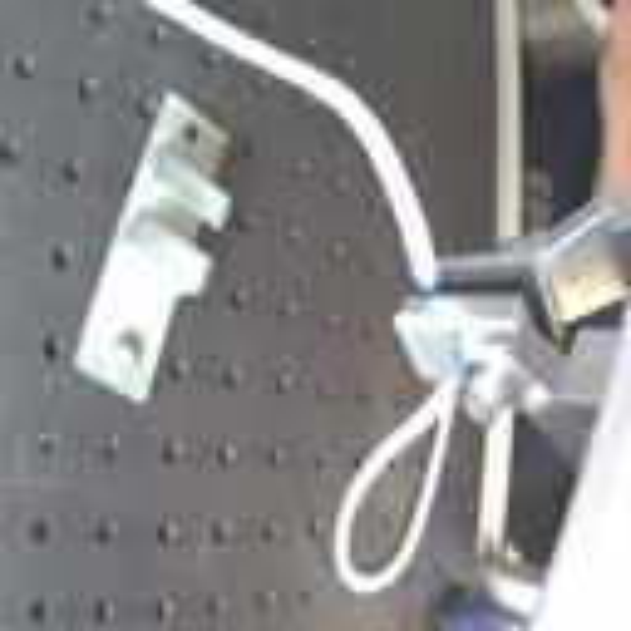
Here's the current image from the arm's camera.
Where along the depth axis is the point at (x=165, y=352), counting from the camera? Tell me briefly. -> Estimated at 7.9 inches.
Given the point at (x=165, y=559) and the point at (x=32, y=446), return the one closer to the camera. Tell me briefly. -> The point at (x=32, y=446), it seems.
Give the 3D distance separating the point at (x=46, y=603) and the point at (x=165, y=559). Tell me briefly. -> approx 1.9 inches
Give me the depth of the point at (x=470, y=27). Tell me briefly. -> 12.8 inches or so.
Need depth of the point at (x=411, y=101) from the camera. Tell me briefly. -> Around 11.3 inches.
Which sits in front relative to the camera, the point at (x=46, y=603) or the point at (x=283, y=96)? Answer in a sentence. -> That's the point at (x=46, y=603).
